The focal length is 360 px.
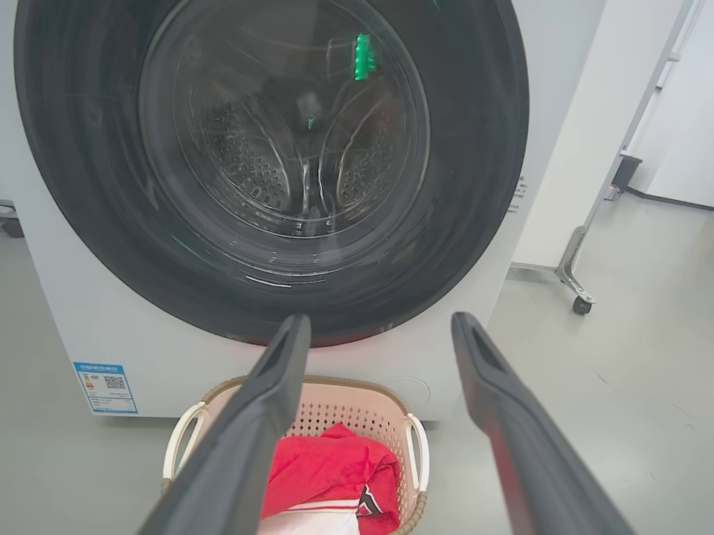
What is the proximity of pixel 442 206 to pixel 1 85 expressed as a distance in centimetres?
44.0

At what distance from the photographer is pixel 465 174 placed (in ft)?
1.36

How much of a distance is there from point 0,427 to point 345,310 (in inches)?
19.67

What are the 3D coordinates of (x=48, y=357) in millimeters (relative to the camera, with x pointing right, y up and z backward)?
(-508, -149, -600)

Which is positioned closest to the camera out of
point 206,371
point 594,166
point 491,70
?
point 491,70

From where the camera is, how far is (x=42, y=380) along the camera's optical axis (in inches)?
22.10

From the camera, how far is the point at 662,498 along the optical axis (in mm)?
503

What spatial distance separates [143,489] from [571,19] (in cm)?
73.7

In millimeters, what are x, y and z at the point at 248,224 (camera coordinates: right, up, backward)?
(-134, 53, -467)

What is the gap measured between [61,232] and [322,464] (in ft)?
1.31

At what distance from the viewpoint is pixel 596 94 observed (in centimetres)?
96.5

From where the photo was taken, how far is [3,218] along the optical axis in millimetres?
925

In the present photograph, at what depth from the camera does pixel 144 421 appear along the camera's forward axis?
1.770 ft

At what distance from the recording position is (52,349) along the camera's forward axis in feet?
2.03

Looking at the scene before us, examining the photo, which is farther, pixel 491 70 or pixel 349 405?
pixel 349 405

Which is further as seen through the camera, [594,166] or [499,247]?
[594,166]

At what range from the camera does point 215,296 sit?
0.45 meters

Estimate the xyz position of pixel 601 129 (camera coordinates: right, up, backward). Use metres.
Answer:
(0.706, 0.399, -1.010)

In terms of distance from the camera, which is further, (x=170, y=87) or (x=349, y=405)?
(x=349, y=405)

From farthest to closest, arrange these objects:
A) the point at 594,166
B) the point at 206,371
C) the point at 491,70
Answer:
the point at 594,166 > the point at 206,371 > the point at 491,70

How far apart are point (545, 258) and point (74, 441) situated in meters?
1.30

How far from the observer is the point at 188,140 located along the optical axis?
1.393 ft

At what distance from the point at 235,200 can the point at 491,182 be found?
1.015 feet
